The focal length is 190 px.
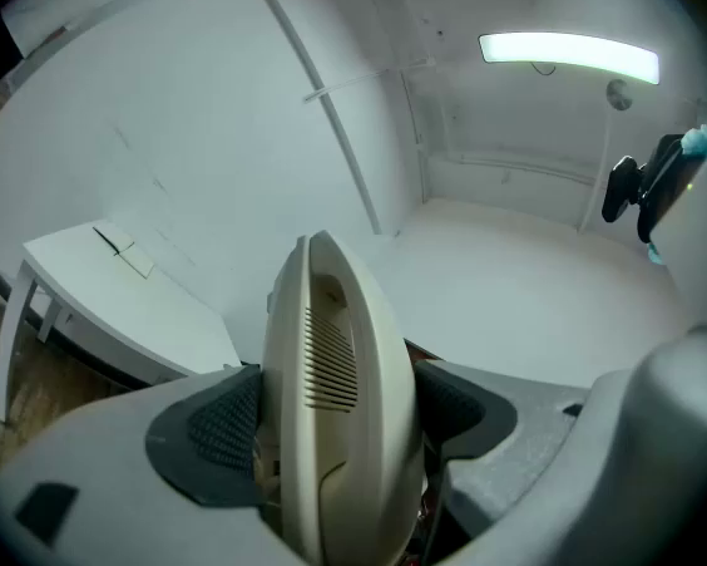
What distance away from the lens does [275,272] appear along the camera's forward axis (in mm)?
1180

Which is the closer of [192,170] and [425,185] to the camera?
[192,170]

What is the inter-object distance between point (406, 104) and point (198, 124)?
180.3cm

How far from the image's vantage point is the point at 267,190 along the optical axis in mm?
955

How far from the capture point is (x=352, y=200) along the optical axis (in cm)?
145.7

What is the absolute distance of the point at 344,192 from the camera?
53.71 inches

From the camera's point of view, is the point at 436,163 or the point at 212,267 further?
the point at 436,163

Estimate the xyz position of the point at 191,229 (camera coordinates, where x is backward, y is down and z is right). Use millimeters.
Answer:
(-734, -266, -809)

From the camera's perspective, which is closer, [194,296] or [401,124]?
[194,296]

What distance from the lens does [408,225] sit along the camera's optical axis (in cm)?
197.9

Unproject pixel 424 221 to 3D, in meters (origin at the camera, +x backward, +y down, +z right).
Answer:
(-1.938, -0.658, 0.772)

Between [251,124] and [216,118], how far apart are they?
19.1cm

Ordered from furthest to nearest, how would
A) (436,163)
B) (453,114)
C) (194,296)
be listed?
(436,163) > (453,114) > (194,296)

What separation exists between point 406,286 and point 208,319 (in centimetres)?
141.7

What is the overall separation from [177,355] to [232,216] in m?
0.75

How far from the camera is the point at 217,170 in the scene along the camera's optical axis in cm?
72.3

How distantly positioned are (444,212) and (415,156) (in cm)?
68.5

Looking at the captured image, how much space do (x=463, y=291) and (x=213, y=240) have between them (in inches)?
67.31

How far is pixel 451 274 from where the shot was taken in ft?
4.90

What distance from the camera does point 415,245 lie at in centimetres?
179.3

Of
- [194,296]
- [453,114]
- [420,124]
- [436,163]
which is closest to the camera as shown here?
[194,296]

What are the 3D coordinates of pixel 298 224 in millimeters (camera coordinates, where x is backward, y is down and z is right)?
(-1187, -393, -360)

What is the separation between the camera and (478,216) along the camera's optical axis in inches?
68.56
